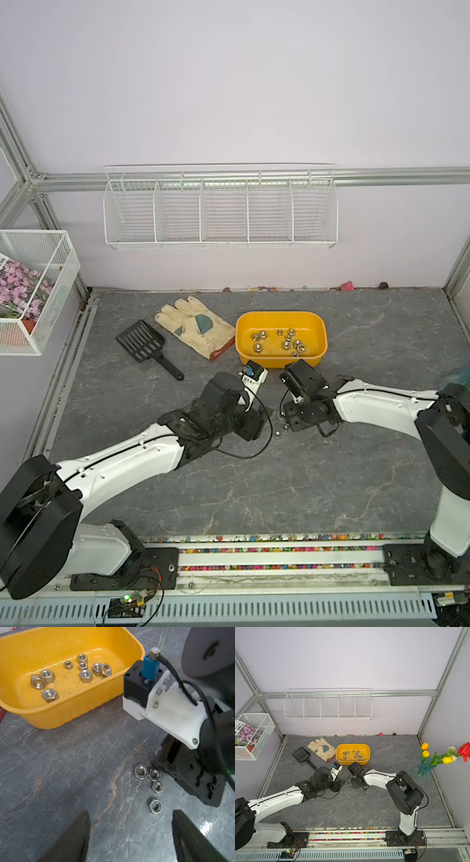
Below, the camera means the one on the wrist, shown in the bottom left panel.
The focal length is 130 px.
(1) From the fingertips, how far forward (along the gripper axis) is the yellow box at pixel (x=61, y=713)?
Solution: 136 mm in the pointing direction.
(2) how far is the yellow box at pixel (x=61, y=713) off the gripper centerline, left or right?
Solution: Just about 103 mm to the left.
